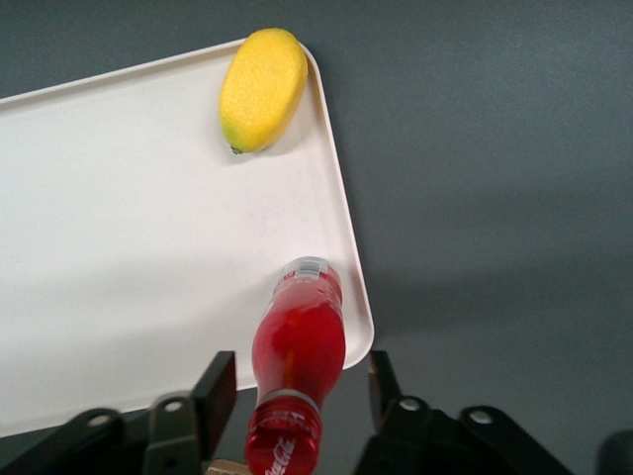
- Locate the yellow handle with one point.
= Can't see any yellow handle
